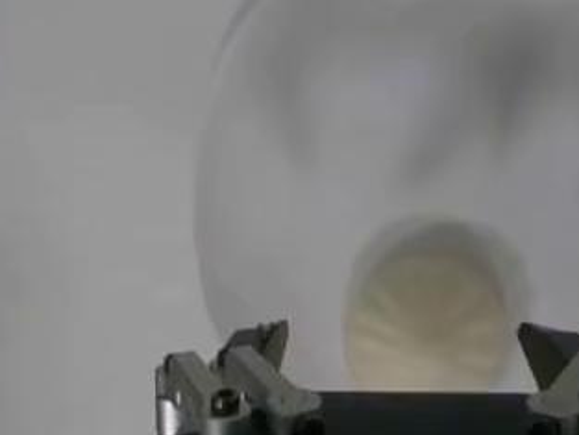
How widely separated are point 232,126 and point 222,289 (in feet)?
0.26

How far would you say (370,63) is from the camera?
28.6cm

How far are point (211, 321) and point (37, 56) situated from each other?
0.16 metres

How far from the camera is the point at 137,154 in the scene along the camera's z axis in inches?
12.72

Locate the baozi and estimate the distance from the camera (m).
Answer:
(426, 310), 0.279 m

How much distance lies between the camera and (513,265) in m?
0.29

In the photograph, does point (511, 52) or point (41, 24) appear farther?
point (41, 24)

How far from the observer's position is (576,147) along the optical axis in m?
0.28

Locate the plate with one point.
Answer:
(555,71)

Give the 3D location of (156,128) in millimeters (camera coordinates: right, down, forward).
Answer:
(-66, -46, 320)

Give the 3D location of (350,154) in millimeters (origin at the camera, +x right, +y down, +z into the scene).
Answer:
(31, -31, 295)

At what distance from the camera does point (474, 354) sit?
276 millimetres

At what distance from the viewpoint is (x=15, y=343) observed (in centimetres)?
34.3

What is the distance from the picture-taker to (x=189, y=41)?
0.31m

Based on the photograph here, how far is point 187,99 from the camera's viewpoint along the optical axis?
31.6 cm

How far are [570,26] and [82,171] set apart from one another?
25.4 centimetres

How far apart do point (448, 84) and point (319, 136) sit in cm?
6.8

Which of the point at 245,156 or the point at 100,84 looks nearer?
the point at 245,156

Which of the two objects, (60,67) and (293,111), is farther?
(60,67)
